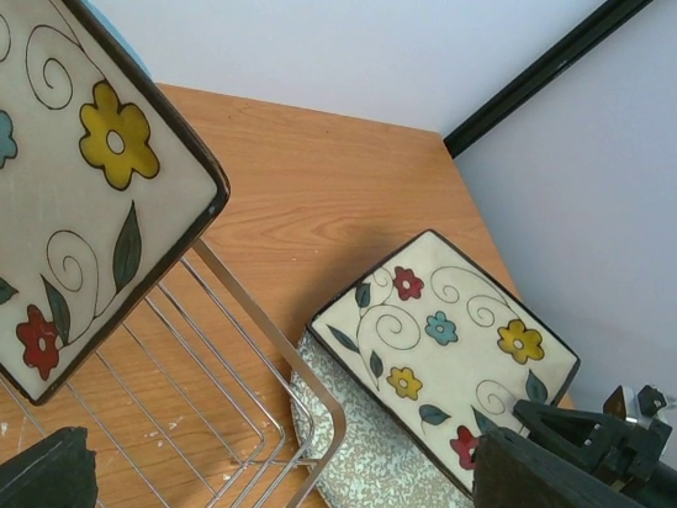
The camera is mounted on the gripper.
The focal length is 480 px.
Pushing the rack @ <199, 459> from its left side in the image, would it travel toward the middle or the edge of the photo?
the middle
After a top-bottom mirror of this image, would the part of the rack @ <199, 459> sit in the left or right half?
left
